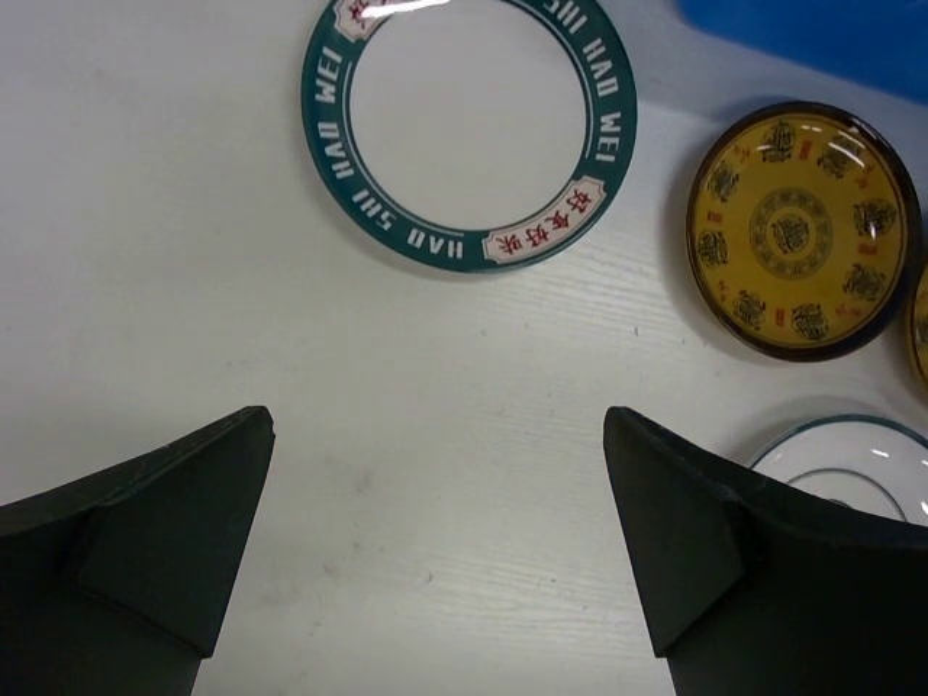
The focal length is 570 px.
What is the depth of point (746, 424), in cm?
33.8
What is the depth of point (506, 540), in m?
0.319
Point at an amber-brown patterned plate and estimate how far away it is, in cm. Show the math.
Position in the image: (804, 218)
Edge pixels: (803, 103), (803, 360)
Span in pixels = 360 - 103 = 257 px
Real span ≈ 14.9 cm
Depth = focal length * real span / span in pixels = 570 * 14.9 / 257 = 33.0 cm
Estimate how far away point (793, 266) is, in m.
0.337
